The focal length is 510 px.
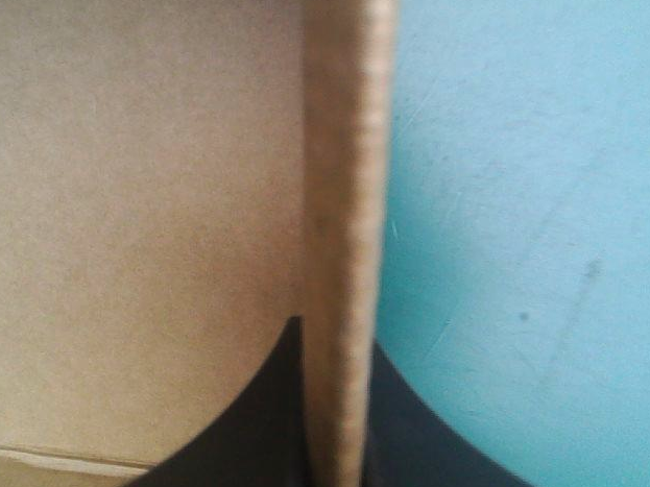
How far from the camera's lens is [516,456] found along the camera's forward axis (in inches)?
10.28

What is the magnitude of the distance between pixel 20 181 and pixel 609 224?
0.816 ft

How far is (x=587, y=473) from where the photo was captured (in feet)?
0.840

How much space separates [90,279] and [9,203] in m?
0.039

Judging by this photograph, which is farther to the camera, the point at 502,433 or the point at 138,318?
the point at 502,433

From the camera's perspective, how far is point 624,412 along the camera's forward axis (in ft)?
0.827

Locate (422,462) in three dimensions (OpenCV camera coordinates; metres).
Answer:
(0.012, 0.028, 0.067)

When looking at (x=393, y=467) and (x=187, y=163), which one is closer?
(x=393, y=467)

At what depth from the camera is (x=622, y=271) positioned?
24.5 cm

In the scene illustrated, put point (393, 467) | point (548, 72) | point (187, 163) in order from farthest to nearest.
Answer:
point (548, 72), point (187, 163), point (393, 467)

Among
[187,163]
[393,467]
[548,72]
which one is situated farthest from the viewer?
[548,72]

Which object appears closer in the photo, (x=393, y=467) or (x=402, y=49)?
(x=393, y=467)

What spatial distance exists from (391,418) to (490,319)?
0.193m

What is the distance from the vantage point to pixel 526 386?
0.848 ft

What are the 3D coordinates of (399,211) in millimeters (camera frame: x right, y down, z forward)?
(37, -16, 259)

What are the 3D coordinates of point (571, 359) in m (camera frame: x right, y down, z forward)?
(0.118, 0.055, 0.254)

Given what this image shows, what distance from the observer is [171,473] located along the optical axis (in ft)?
0.209

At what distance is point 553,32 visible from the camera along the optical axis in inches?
9.25

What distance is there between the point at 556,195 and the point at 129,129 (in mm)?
190

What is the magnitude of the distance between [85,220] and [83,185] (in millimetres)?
13

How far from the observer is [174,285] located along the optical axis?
0.626ft

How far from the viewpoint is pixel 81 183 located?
0.182m

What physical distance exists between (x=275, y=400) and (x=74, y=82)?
14.1 cm
